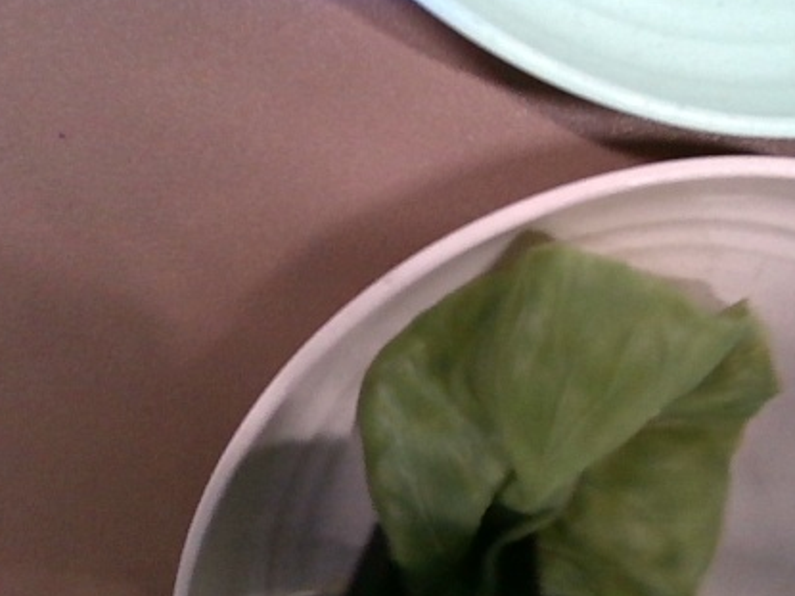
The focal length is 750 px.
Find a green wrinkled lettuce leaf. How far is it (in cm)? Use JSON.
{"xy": [567, 405], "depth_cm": 12.7}
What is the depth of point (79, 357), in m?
0.136
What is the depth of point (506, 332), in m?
0.126
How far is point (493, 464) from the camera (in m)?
0.129
